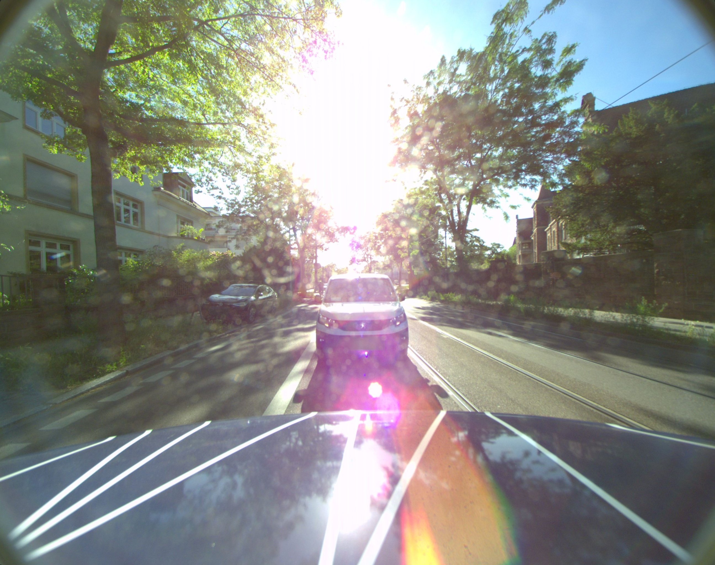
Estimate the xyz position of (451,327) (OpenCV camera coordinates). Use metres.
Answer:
(3.38, 1.52, 9.15)

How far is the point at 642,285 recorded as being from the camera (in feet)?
29.0

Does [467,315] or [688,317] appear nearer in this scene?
[688,317]

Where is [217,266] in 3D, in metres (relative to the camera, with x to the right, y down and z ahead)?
(-12.15, -1.61, 21.52)

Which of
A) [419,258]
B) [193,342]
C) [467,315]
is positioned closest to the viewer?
[193,342]

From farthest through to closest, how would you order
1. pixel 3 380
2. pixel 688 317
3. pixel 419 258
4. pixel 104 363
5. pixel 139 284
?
pixel 419 258 > pixel 139 284 > pixel 688 317 > pixel 104 363 > pixel 3 380

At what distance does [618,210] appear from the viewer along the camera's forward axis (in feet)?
40.9

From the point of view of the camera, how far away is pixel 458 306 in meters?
15.4

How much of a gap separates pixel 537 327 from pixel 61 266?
20919 millimetres

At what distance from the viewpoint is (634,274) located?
29.8 feet

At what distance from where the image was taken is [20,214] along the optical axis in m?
10.3

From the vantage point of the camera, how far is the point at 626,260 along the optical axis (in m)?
9.30

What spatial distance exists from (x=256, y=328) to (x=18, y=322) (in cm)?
586

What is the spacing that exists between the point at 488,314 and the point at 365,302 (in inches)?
325

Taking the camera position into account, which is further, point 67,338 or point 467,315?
point 467,315

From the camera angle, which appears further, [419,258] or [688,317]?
[419,258]

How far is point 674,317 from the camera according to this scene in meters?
7.92

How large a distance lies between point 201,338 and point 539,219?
67141 millimetres

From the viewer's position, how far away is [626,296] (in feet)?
30.6

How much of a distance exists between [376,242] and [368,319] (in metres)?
46.4

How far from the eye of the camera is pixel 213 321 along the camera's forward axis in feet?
31.2

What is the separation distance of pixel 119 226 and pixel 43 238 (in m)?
3.85

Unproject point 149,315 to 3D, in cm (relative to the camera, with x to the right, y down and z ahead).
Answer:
(-869, 125, 1041)
